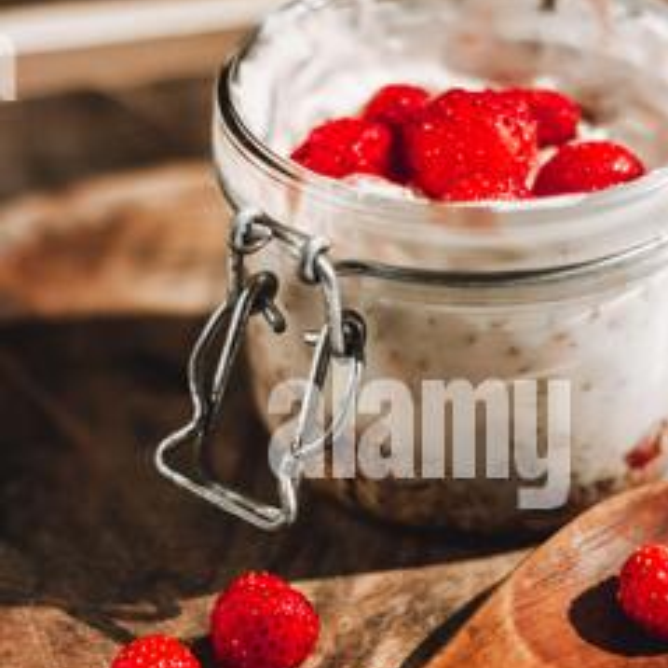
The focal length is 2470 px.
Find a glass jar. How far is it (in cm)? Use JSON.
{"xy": [512, 261], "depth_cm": 41.9}
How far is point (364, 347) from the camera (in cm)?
43.2
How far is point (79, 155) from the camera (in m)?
0.56
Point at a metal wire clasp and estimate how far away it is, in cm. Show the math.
Location: (227, 350)
Opposite edges: (236, 515), (294, 230)
Size in pixels = sqrt((294 - 236)^2 + (515 - 230)^2) = 291 px
Real size ≈ 5.1 cm
Distance from the camera = focal length * real size / size in pixels = 2470 * 5.1 / 291 = 43.3 cm
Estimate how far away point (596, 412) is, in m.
0.44
